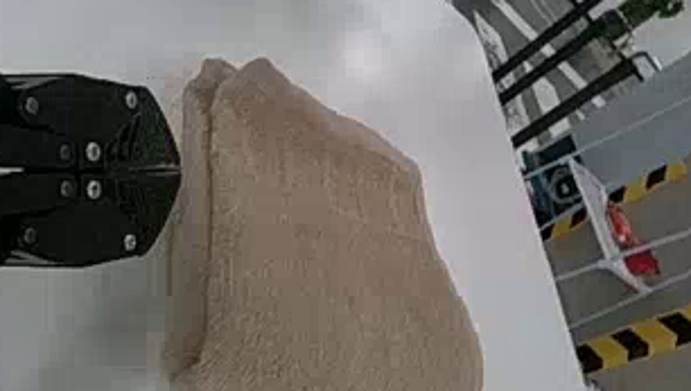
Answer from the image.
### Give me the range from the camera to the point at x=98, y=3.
Around 30 cm

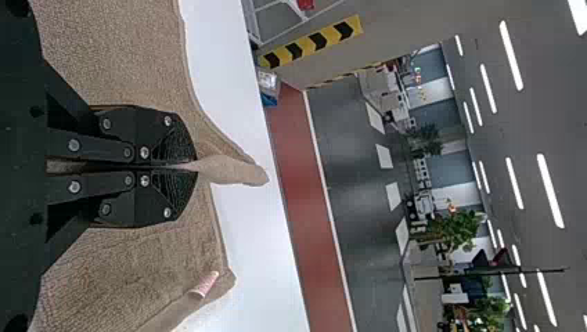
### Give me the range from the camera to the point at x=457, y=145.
Around 1229 cm

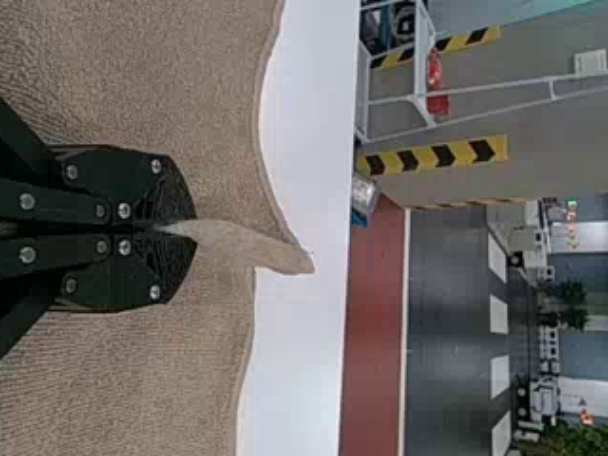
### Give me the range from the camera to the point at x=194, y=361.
Around 25 cm

